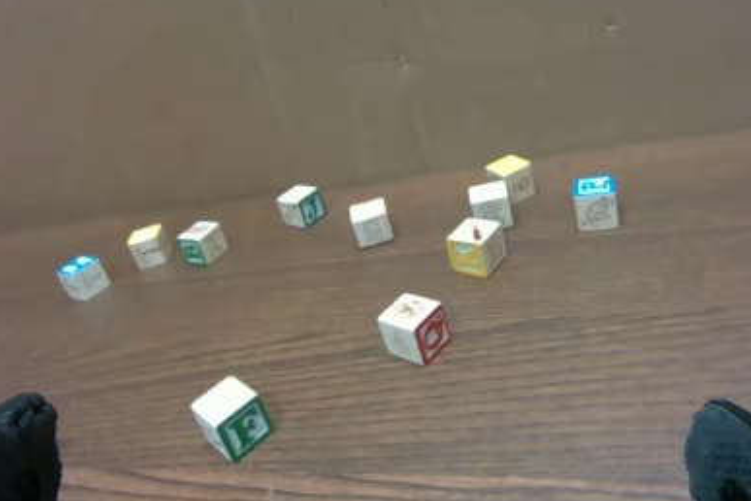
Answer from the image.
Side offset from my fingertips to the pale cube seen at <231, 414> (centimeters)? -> From here, 8.8 centimetres left.
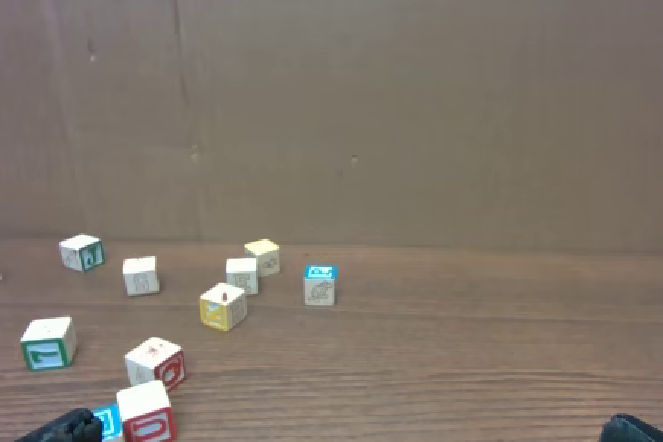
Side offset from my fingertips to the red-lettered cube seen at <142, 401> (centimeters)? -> From here, 14.7 centimetres left.
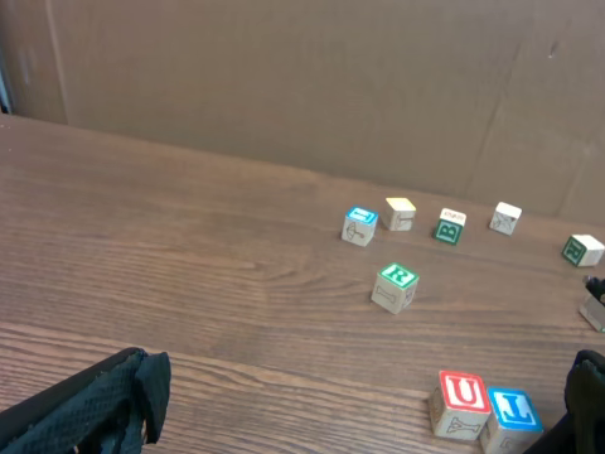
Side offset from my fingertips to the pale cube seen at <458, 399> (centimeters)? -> From here, 7.0 centimetres right.
